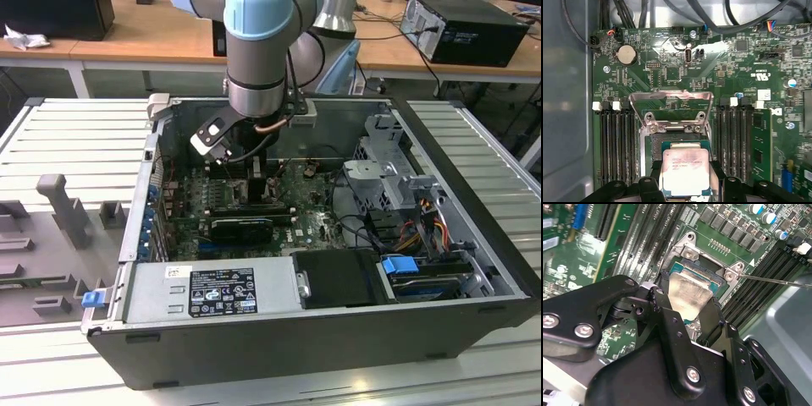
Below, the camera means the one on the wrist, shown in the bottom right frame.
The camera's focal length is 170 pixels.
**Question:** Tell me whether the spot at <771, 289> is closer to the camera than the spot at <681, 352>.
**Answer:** no

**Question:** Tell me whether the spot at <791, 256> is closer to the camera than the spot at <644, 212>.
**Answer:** no

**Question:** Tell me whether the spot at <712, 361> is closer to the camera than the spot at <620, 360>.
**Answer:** no

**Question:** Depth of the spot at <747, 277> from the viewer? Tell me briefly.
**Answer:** 6.5 inches, roughly.

